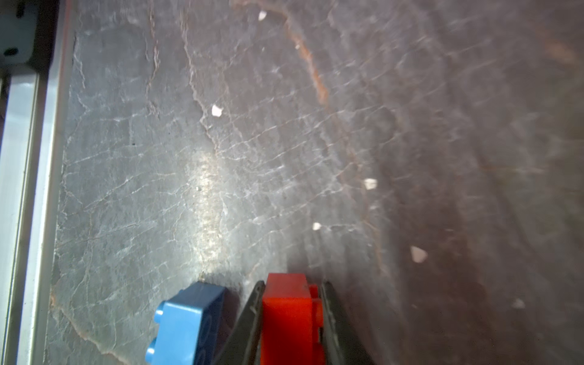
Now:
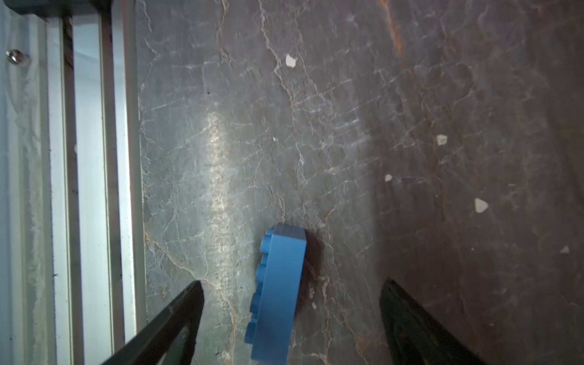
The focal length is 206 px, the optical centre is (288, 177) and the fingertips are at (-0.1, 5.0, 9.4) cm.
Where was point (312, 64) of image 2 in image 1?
[238, 112]
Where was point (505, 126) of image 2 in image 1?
[434, 167]
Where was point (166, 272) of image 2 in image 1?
[69, 345]
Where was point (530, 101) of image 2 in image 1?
[457, 141]
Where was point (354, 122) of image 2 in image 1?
[279, 168]
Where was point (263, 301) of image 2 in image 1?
out of view
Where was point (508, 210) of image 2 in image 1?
[449, 259]
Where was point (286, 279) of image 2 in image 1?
[176, 359]
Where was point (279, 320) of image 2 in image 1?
out of view
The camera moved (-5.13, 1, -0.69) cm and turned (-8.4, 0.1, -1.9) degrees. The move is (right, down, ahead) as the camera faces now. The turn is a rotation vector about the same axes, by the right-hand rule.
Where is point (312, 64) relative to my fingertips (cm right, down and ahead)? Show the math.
Match in image 1: (238, 112)
Lens distortion: small
With the camera's turn undone = (238, 112) rotated by (8.4, -0.1, 1.9) degrees = (237, 75)
Disparity in x = 237 - 312 = -75 px
Pixels from centre = 237 - 288 = -51 px
Depth = (focal length * move right - pixels from centre * move ahead) / disparity = (206 * (-5.13) - (-51) * (-0.69)) / (-75) = (-1056.78 - 35.19) / (-75) = -1091.97 / (-75) = 14.6 cm
Right of the camera: about 1.7 cm
Down from the camera: about -7.5 cm
From the fingertips = (right, down, depth) - fingertips = (1.7, -7.5, 14.6) - (-0.1, 5.0, 9.4) = (1.8, -12.5, 5.2) cm
Would the fingertips close on that exact spot? no
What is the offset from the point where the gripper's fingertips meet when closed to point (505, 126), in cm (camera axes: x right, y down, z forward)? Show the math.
Match in image 1: (434, 167)
Lens distortion: small
With the camera's turn undone = (434, 167) rotated by (8.4, -0.1, 1.9) degrees = (437, 141)
Disparity in x = 437 - 505 = -68 px
Pixels from centre = 437 - 288 = 149 px
Depth = (focal length * move right - pixels from centre * move ahead) / disparity = (206 * (-5.13) - 149 * (-0.69)) / (-68) = (-1056.78 - (-102.81)) / (-68) = -953.97 / (-68) = 14.0 cm
Right of the camera: about 14.8 cm
Down from the camera: about -3.3 cm
From the fingertips = (right, down, depth) - fingertips = (14.8, -3.3, 14.0) - (-0.1, 5.0, 9.4) = (14.9, -8.3, 4.6) cm
Would the fingertips close on that exact spot? no
